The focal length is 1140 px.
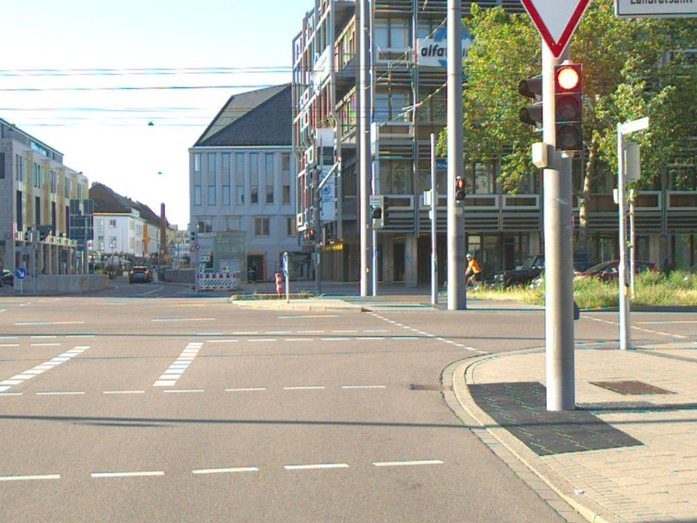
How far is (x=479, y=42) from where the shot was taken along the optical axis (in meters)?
66.1

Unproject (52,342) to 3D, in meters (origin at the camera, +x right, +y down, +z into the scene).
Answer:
(-5.23, 1.35, 19.97)

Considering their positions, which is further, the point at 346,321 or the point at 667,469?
the point at 346,321

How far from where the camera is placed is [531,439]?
380 inches

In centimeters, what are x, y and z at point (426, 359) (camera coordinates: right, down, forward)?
(116, 138, 1703)

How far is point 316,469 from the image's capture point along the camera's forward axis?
8.24 metres

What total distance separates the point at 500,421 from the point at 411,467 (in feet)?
8.24

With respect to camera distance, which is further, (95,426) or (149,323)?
(149,323)

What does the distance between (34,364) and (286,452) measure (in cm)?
802

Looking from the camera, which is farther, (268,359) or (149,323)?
(149,323)

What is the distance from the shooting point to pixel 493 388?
13.3 meters

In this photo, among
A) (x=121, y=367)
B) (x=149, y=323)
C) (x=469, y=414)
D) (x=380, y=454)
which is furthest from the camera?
(x=149, y=323)

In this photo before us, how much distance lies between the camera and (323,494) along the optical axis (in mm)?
7311

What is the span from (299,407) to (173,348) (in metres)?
7.72

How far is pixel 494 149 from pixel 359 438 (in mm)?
50781

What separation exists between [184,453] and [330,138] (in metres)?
58.8

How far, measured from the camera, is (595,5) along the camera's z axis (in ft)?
37.8

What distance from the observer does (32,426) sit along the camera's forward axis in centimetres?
1004

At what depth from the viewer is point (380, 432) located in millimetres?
10029

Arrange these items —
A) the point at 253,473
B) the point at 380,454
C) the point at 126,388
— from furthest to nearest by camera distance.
the point at 126,388 > the point at 380,454 > the point at 253,473

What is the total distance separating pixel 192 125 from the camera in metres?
36.9

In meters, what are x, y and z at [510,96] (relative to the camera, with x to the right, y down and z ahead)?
(8.59, -8.33, 60.65)

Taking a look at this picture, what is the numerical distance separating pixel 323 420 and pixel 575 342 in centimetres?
1061
